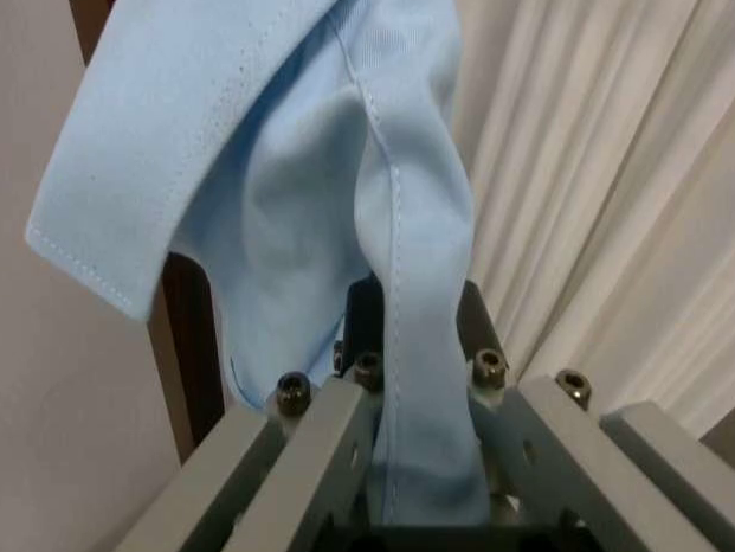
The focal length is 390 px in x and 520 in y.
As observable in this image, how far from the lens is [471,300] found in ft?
0.389

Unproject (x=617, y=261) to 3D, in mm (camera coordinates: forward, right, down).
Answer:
(503, 331, -15)

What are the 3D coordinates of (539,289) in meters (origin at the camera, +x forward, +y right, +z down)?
(0.548, 0.246, 0.015)

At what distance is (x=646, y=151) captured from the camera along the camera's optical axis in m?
0.465

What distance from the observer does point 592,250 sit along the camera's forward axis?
0.520 m

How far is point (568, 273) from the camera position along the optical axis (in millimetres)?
531

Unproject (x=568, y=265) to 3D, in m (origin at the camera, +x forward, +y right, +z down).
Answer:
(0.527, 0.278, -0.010)

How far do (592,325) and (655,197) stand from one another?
0.490ft

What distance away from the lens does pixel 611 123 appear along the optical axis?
0.449 meters

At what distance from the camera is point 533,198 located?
0.510 meters

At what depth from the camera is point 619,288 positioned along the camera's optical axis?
1.699 feet

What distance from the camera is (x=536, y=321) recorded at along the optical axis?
0.563 metres

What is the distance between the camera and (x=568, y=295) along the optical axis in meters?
0.546
